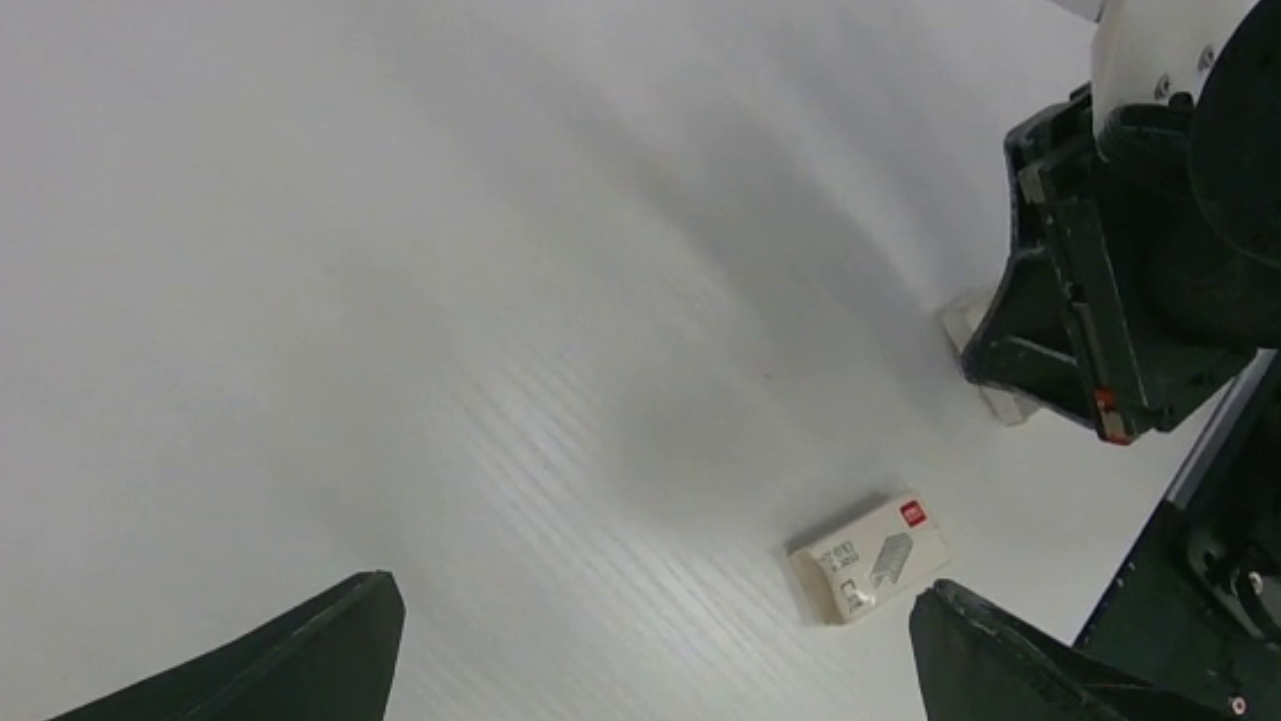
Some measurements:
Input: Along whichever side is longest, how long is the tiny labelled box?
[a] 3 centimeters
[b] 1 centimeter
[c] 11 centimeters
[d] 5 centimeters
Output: [d]
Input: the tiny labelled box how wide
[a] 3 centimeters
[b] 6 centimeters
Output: [a]
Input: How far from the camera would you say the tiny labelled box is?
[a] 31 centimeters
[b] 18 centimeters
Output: [a]
